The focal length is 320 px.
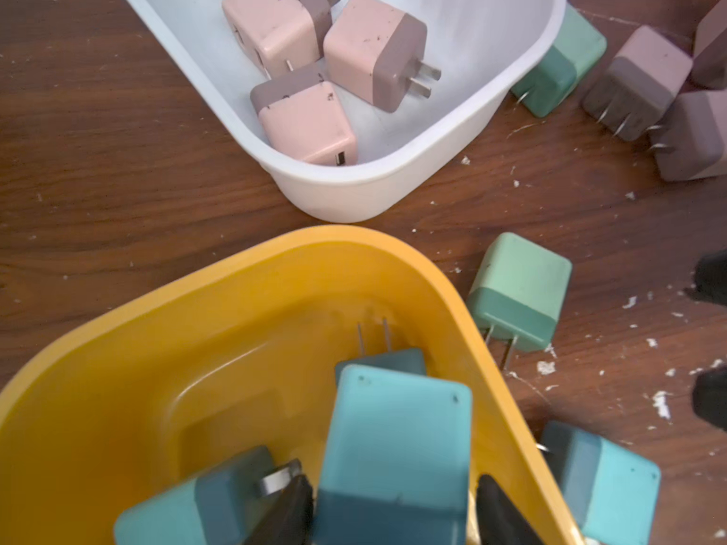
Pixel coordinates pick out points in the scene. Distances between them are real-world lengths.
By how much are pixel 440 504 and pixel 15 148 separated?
0.269 m

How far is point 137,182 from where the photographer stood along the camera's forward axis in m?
0.192

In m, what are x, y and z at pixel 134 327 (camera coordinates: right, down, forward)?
(-0.073, 0.017, 0.107)

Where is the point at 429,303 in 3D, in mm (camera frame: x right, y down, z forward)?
(25, 12, 117)

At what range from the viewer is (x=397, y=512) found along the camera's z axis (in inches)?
2.80

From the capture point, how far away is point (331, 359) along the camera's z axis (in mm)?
162

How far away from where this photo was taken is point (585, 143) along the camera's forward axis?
199 mm

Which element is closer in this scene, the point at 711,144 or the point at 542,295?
the point at 542,295

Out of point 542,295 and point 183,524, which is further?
point 542,295

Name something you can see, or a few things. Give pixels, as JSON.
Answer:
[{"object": "plugs", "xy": [393, 459]}]

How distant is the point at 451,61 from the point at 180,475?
26.1 cm

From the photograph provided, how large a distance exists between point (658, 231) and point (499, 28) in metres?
0.146

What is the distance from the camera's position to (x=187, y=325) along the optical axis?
0.403 ft

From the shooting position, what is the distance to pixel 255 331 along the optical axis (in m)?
0.158

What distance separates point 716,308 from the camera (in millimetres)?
171

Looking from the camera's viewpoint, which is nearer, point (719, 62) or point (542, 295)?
point (542, 295)

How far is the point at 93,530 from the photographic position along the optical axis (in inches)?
4.68
